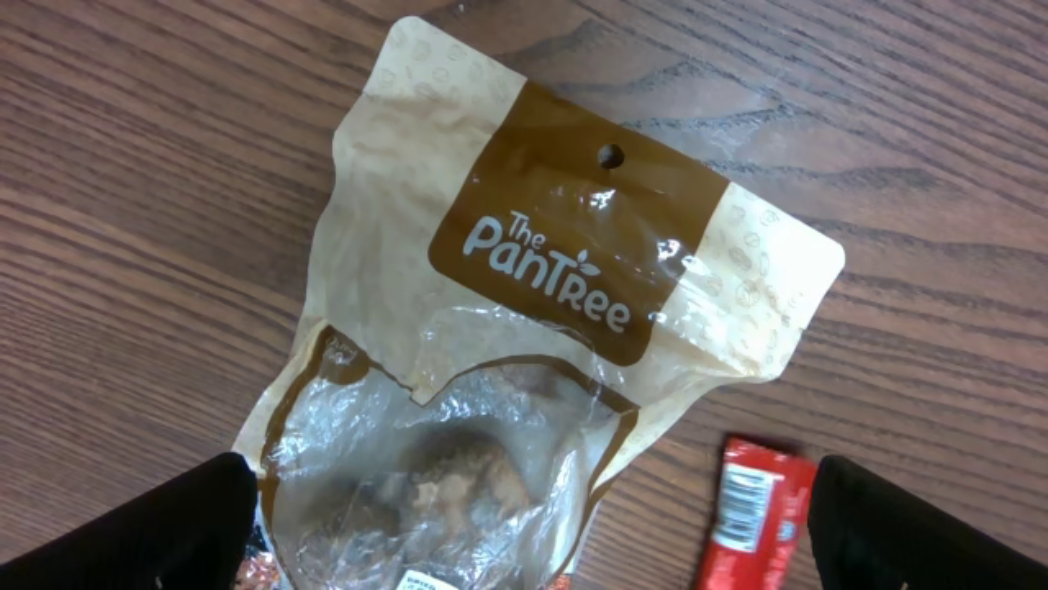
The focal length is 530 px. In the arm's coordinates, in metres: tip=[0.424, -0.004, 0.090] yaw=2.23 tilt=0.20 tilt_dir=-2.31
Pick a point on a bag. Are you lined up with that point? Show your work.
Bag: pixel (557, 312)
Going straight down, the gripper lands at: (530, 352)
Offset right in the image ≈ 0.008 m
Offset up in the image ≈ 0.013 m
Image right, in the arm's axes = (cos(yaw), sin(yaw)) = (cos(2.23), sin(2.23)) = (-0.612, 0.790)
Image up, in the arm's axes = (-sin(yaw), cos(yaw)) = (-0.790, -0.612)
Move = offset right × image right + offset up × image up = 0.008 × (-0.612, 0.790) + 0.013 × (-0.790, -0.612) = (-0.015, -0.002) m
Target = tip + move = (0.424, -0.004) + (-0.015, -0.002) = (0.409, -0.006) m
Distance to move = √((-0.015)² + (-0.002)²) = 0.015 m
Lined up (within 0.02 m)? 0.015 < 0.02, so yes
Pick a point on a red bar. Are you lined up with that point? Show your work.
Red bar: pixel (750, 512)
Going straight down, the gripper lands at: (530, 352)
Offset right in the image ≈ 0.081 m
Offset up in the image ≈ -0.069 m
Image right, in the arm's axes = (cos(yaw), sin(yaw)) = (cos(2.23), sin(2.23)) = (-0.612, 0.790)
Image up, in the arm's axes = (-sin(yaw), cos(yaw)) = (-0.790, -0.612)
Move = offset right × image right + offset up × image up = 0.081 × (-0.612, 0.790) + (-0.069) × (-0.790, -0.612) = (0.005, 0.106) m
Target = tip + move = (0.424, -0.004) + (0.005, 0.106) = (0.429, 0.102) m
Distance to move = √(0.005² + 0.106²) = 0.106 m
Lined up (within 0.02 m)? 0.106 ≥ 0.02, so no
